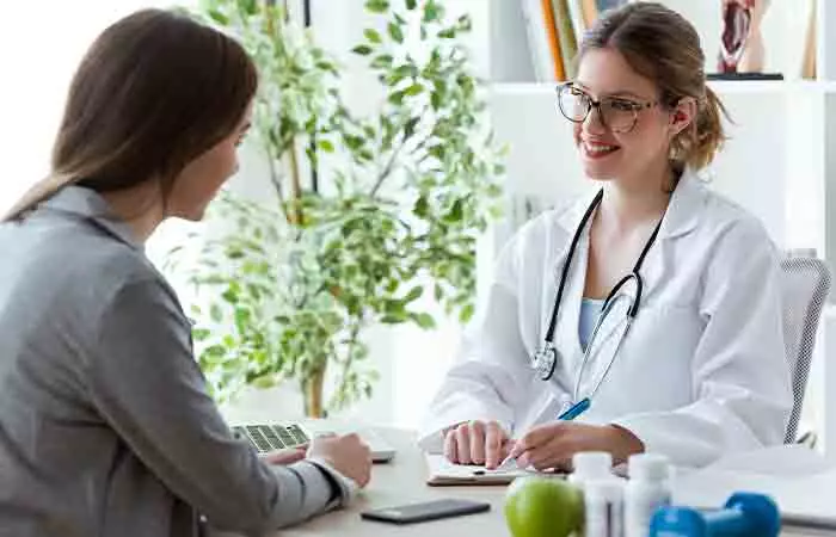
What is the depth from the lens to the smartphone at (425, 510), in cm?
209.8
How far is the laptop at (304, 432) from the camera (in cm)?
256.4
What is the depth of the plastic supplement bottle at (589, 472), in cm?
182.0
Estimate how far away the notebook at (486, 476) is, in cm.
230.5
